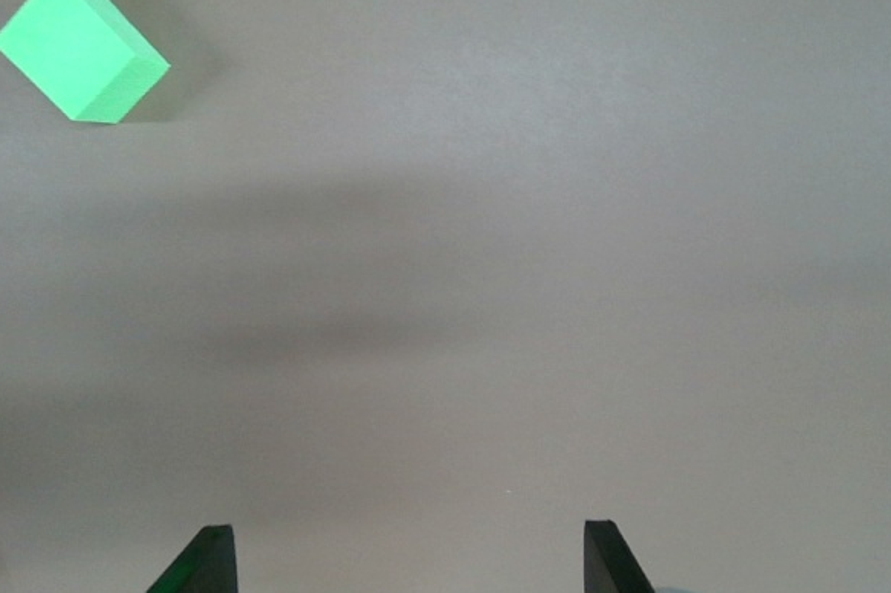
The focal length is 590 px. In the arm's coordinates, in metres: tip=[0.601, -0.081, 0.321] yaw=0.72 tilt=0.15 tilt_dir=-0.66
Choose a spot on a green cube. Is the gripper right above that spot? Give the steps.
Green cube: pixel (71, 40)
Going straight down, the gripper lands at: (419, 284)
Gap right in the picture ≈ -0.210 m
Gap up in the picture ≈ 0.173 m
Picture right, in the arm's axes = (cos(yaw), sin(yaw)) = (cos(0.72), sin(0.72)) = (0.752, 0.659)
Picture up, in the arm's axes = (-sin(yaw), cos(yaw)) = (-0.659, 0.752)
Move = gap right · picture right + gap up · picture up = -0.210 · (0.752, 0.659) + 0.173 · (-0.659, 0.752) = (-0.272, -0.008) m
New position = tip + move = (0.601, -0.081) + (-0.272, -0.008) = (0.329, -0.089) m
Distance to move = √((-0.272)² + (-0.008)²) = 0.272 m
Lined up (within 0.02 m)? 0.272 ≥ 0.02, so no
